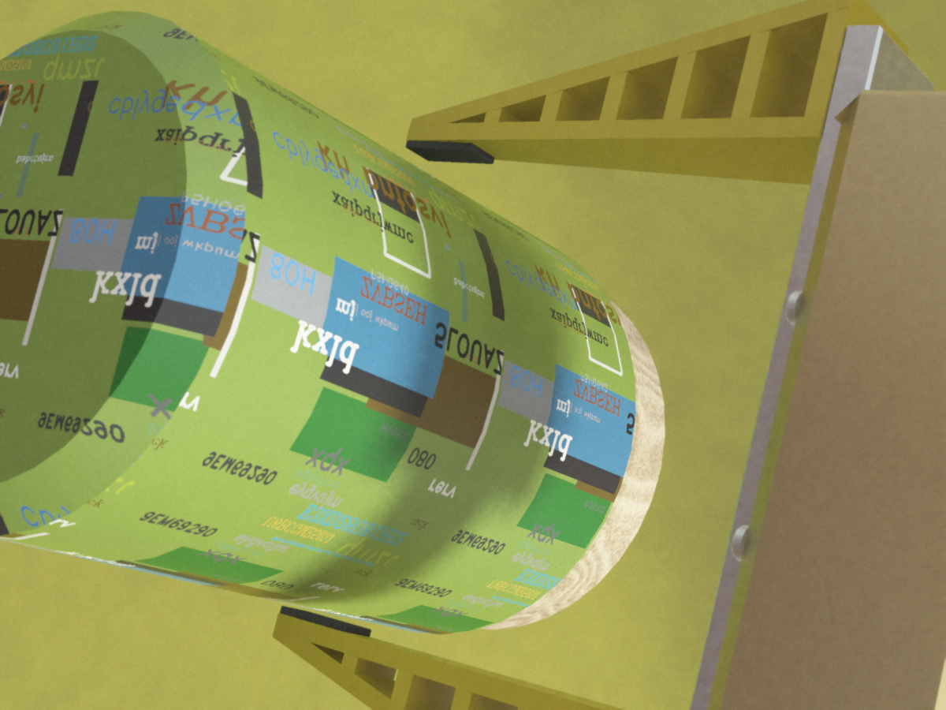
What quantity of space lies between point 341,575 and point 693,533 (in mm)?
1220

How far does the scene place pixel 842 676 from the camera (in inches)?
8.12

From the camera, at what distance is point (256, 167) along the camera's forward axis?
0.775 ft

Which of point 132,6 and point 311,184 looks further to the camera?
point 132,6

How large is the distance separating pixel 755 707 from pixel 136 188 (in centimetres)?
11.4

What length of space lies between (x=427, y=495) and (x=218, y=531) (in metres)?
0.038

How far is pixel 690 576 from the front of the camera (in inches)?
57.61

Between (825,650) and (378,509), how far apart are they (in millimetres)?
87

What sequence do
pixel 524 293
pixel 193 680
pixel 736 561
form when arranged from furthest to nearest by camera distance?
pixel 193 680 > pixel 524 293 > pixel 736 561

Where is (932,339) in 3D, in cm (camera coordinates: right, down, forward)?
(6.0, -0.2, 21.1)

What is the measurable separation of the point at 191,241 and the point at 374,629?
4.071ft

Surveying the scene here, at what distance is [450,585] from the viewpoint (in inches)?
11.80

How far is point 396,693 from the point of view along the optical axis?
0.866ft

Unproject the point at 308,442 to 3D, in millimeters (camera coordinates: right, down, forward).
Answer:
(-25, 13, 250)

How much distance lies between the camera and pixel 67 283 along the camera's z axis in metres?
0.241

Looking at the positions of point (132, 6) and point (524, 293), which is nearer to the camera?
point (524, 293)

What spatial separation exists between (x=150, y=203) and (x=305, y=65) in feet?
4.617

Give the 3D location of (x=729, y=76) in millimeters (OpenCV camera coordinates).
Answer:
(42, -46, 268)

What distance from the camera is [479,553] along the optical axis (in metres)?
0.295

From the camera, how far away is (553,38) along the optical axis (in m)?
1.628

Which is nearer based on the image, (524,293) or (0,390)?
(0,390)

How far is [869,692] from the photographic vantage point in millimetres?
204

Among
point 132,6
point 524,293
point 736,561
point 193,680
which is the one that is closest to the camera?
point 736,561
